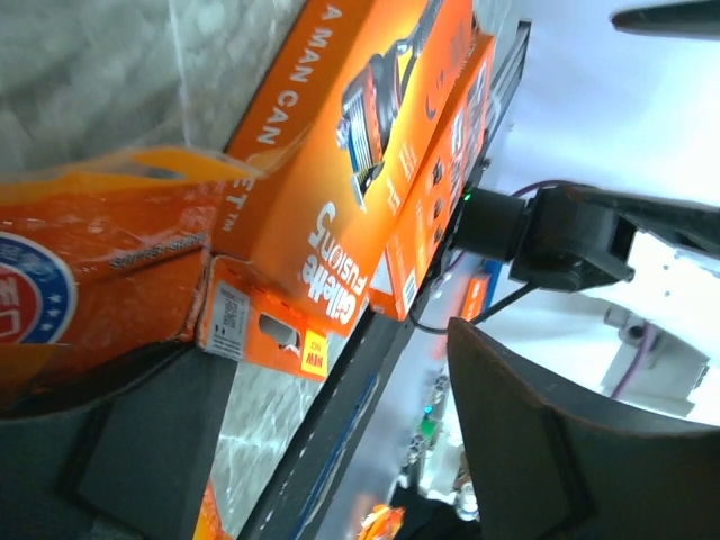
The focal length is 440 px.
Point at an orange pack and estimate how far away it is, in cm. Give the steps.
Location: (456, 145)
Edge pixels: (384, 313), (492, 58)
Size in the image = √((492 − 384)² + (313 − 58)²) = 277 px
True size ≈ 18.8 cm
Distance = focal length × true size / size in the image = 440 × 18.8 / 277 = 29.9 cm
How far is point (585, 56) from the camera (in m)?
0.535
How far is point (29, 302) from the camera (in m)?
0.084
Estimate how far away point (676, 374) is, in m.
0.588
